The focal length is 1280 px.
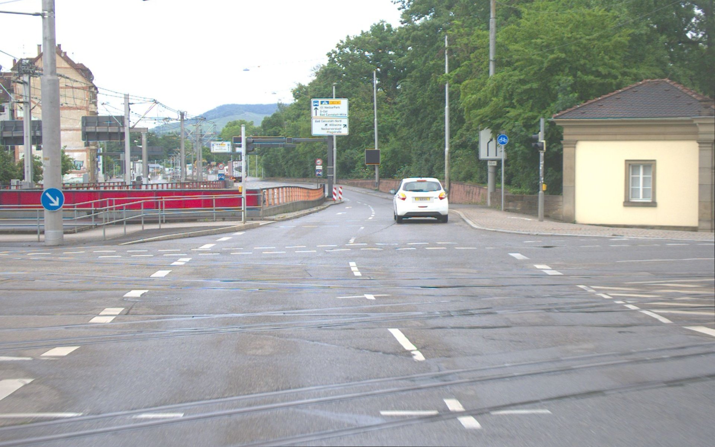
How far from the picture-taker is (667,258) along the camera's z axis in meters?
24.8

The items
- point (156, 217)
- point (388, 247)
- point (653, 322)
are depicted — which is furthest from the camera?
point (156, 217)

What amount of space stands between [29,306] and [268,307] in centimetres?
312

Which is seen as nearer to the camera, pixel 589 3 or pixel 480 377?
pixel 480 377

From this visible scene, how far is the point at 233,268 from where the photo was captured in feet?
73.8

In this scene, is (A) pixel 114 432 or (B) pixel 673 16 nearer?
(A) pixel 114 432

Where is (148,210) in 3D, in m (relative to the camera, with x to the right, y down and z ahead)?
(-7.43, -0.32, 45.84)

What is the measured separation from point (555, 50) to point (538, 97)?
4.62 m

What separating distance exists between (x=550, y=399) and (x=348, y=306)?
7.21 metres

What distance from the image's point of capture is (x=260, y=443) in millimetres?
7911

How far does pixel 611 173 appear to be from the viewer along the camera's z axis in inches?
1941

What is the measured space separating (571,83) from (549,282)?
34287 millimetres

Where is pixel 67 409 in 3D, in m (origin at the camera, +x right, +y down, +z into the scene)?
(-2.02, 1.33, 8.97)

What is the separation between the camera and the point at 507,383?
10.5 m

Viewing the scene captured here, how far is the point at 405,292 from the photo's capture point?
727 inches

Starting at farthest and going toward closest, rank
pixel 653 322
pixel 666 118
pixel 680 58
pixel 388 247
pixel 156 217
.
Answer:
pixel 680 58 > pixel 666 118 > pixel 156 217 > pixel 388 247 > pixel 653 322

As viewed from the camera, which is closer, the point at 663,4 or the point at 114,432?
the point at 114,432

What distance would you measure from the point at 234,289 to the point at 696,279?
7.54m

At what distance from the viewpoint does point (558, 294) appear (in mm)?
18543

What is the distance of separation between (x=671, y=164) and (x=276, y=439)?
139ft

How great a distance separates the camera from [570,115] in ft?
162

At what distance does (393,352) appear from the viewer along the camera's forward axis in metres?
12.0

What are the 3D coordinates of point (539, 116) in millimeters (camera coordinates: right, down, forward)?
(7794, -4316, 54125)
